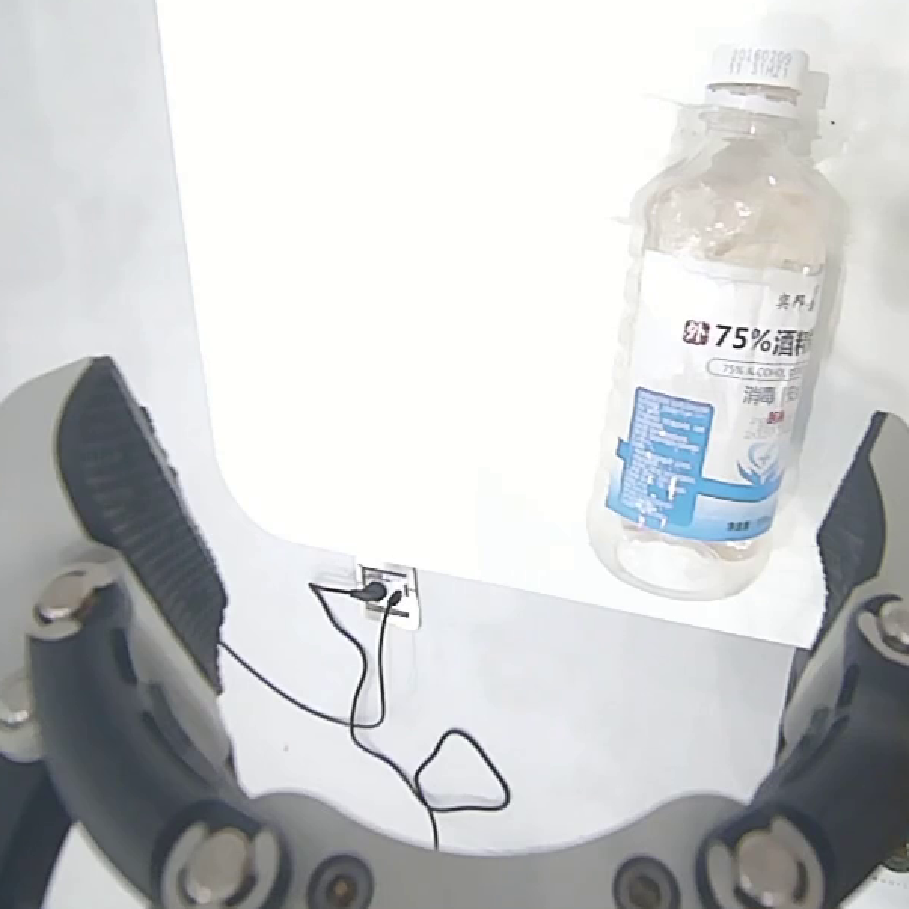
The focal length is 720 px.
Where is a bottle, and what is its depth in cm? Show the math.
Position in the image: (715, 347)
Edge pixels: (685, 600), (767, 50)
Apparent size = sqrt((767 - 685)^2 + (600 - 50)^2) = 556 px
True size: about 17.7 cm
Depth = focal length * true size / apparent size = 720 * 17.7 / 556 = 22.9 cm
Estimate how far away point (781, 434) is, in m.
0.233
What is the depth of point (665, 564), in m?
0.244
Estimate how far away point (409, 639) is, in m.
1.156
